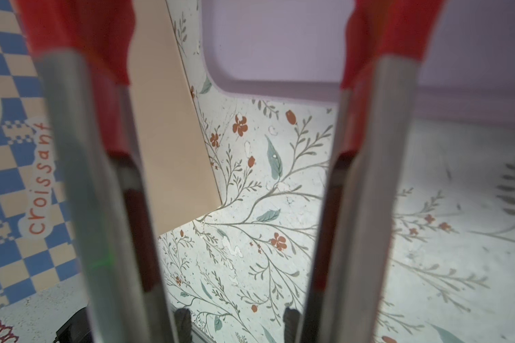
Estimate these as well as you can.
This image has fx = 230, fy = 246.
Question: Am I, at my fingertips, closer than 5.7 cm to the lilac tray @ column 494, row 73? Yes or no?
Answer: No.

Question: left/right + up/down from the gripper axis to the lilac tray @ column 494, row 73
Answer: Right 10.0 cm / up 8.6 cm.

